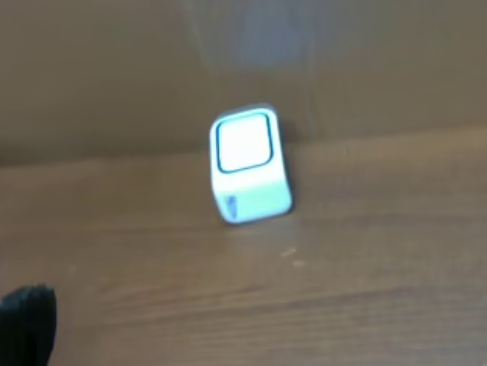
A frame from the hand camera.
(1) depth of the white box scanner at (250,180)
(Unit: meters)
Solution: About 0.595 meters.
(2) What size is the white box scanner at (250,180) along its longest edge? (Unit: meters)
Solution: I'd guess 0.146 meters.
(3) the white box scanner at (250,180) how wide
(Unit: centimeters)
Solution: Somewhere near 9.0 centimeters.
